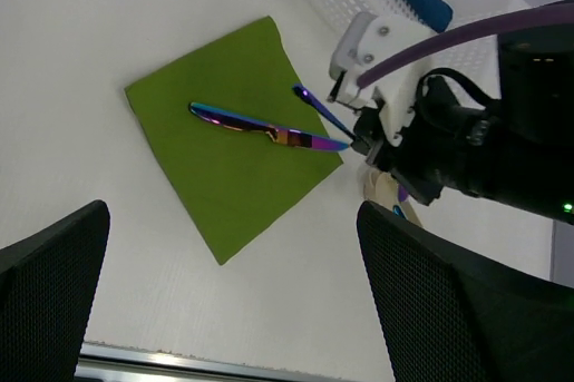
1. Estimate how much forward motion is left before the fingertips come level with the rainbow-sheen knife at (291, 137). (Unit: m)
0.248
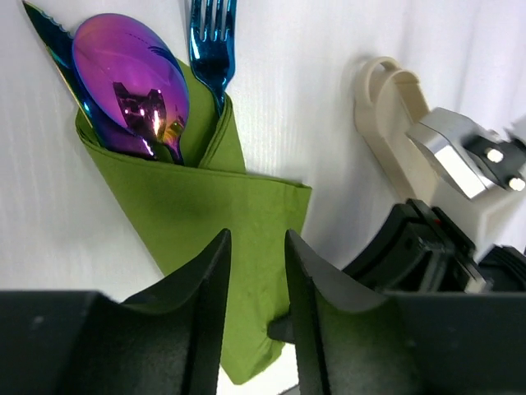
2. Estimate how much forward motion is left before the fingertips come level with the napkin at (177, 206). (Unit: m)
0.019
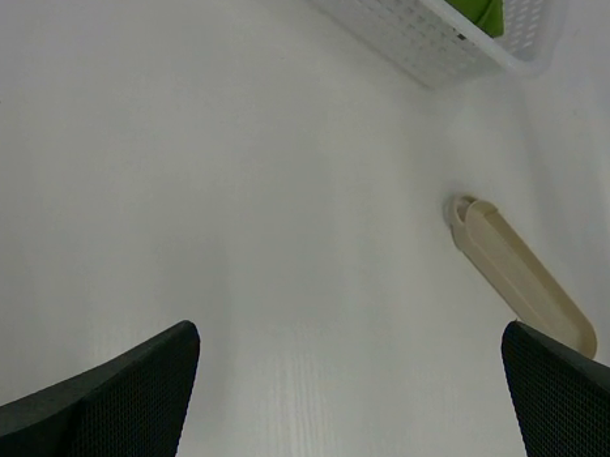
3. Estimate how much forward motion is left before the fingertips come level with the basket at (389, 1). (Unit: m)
0.315
